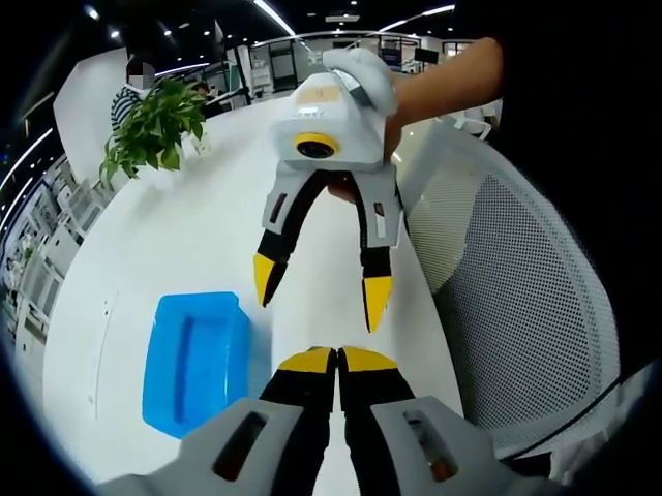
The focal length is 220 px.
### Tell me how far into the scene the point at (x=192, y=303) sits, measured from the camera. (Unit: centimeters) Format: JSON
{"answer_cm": 21.9}

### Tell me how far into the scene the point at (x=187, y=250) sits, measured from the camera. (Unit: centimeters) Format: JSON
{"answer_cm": 33.4}

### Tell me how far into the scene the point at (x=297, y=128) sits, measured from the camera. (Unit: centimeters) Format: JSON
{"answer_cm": 10.6}

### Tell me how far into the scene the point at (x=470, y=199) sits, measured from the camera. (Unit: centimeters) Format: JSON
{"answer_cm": 24.8}

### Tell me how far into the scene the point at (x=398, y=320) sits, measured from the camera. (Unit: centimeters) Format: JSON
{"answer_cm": 23.2}

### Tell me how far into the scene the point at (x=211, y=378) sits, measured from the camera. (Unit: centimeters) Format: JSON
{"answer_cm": 19.0}

